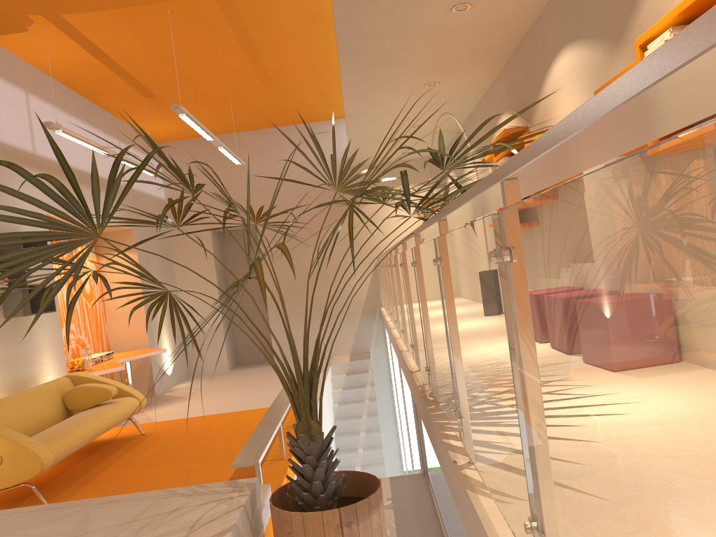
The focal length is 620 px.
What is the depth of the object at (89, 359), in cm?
734.1
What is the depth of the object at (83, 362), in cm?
802.0
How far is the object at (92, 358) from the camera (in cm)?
802.0
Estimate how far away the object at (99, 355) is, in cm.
837.5
